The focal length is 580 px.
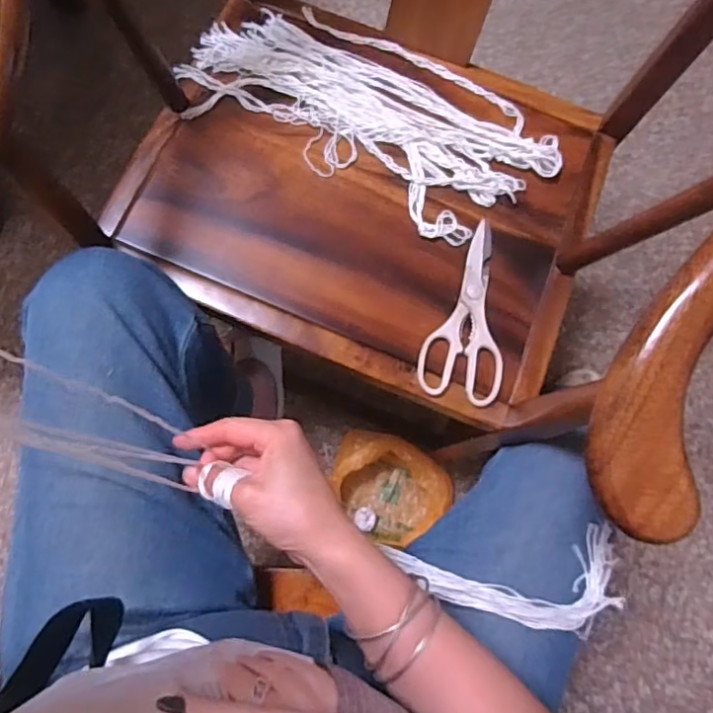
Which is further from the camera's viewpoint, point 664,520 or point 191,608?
point 191,608

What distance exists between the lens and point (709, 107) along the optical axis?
1265mm

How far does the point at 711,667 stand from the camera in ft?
3.23

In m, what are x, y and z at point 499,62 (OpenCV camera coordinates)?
(0.315, -0.652, 1.236)

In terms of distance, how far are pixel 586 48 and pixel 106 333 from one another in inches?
51.14

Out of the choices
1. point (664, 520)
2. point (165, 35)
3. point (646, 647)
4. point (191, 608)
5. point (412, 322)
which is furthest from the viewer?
point (165, 35)

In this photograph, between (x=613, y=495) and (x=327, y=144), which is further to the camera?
(x=327, y=144)

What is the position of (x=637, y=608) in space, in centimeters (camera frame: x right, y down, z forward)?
(46.2, 41.2, 100.3)

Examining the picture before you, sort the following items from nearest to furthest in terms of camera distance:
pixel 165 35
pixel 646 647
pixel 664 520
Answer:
1. pixel 664 520
2. pixel 646 647
3. pixel 165 35

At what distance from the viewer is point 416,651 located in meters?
0.36

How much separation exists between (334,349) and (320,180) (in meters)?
0.20

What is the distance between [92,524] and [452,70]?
2.087ft

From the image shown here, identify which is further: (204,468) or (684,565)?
(684,565)

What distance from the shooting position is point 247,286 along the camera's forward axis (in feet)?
2.05

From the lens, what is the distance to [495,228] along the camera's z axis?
0.65 m

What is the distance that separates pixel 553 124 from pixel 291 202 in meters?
0.34

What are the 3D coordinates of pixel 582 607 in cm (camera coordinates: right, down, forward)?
(18.6, 20.5, 50.1)

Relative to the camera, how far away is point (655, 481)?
383 millimetres

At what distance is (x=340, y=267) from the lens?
0.64 m

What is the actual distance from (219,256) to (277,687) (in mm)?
455

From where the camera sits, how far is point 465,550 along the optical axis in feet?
1.75

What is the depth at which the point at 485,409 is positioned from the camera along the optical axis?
613 millimetres

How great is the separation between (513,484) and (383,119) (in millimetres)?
436
